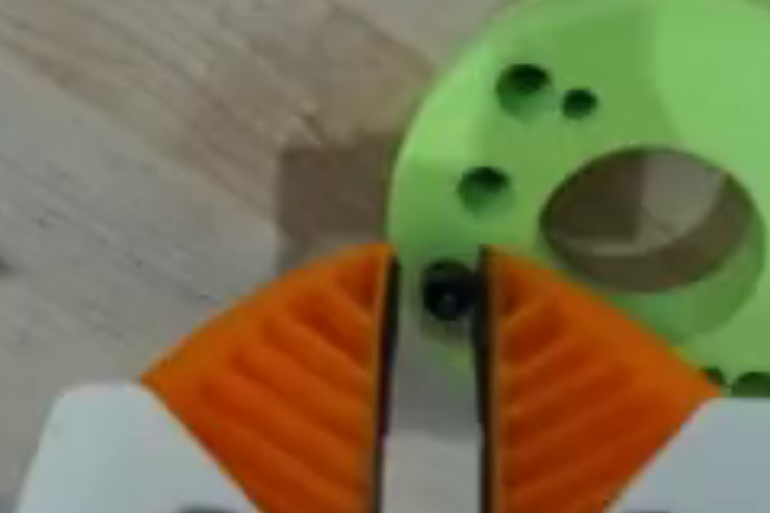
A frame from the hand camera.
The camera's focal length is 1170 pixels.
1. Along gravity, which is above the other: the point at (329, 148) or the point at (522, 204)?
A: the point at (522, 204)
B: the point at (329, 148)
A: the point at (522, 204)
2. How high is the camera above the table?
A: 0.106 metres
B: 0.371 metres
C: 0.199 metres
C: 0.199 metres
